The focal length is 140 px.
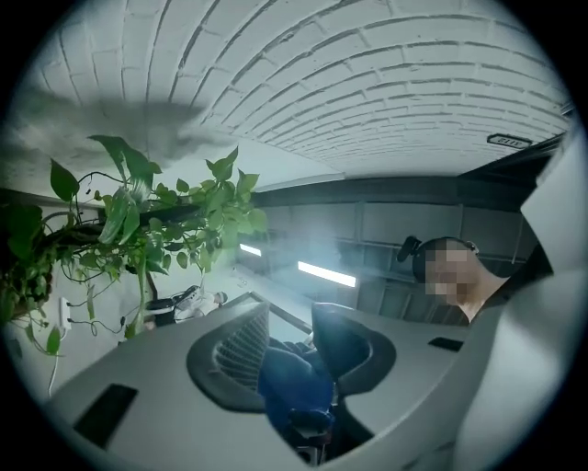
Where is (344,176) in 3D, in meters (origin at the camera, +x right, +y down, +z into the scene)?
(0.637, -0.745, 1.605)

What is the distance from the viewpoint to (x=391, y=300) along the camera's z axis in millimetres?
2273

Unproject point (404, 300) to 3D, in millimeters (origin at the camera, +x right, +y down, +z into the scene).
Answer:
(2148, 1252, 2108)

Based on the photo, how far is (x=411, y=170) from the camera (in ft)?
4.133

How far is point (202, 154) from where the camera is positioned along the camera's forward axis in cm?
66.2

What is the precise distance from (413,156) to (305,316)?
10.837 feet

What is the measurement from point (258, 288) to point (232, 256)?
2.051 m

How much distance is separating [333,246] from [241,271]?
3771mm

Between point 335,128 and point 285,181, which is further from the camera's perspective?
point 285,181

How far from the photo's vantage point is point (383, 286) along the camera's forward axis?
2.313m

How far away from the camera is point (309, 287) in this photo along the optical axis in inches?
136.85

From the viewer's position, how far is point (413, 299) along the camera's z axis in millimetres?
1990

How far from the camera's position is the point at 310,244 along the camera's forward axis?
3182mm

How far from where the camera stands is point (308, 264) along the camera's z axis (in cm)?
295.0

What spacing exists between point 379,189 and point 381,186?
0.055m

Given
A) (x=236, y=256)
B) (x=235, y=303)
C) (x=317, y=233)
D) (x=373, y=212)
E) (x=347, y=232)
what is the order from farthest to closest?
(x=236, y=256), (x=235, y=303), (x=317, y=233), (x=347, y=232), (x=373, y=212)

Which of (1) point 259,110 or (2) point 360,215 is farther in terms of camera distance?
(2) point 360,215
